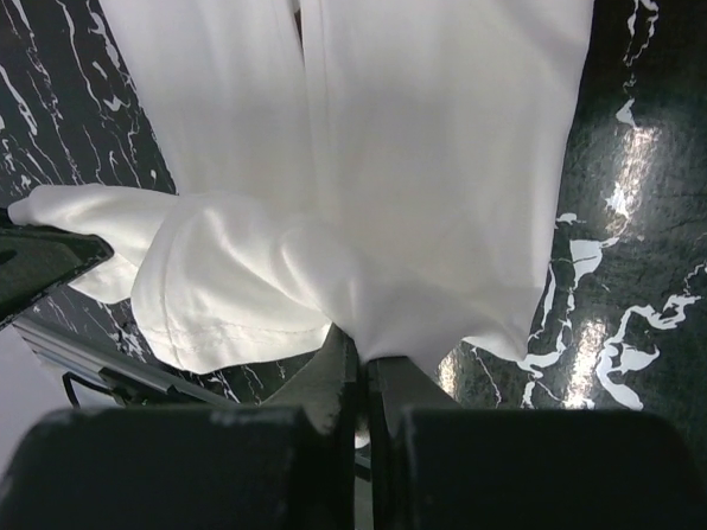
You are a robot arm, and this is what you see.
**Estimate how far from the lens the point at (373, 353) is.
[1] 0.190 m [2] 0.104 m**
[2]

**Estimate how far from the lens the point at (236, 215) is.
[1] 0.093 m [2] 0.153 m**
[2]

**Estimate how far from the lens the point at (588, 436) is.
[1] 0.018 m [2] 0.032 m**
[2]

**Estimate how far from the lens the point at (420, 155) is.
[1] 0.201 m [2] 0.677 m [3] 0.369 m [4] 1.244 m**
[1]

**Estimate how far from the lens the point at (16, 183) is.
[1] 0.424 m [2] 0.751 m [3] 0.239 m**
[1]

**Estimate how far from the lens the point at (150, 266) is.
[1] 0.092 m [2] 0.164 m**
[2]

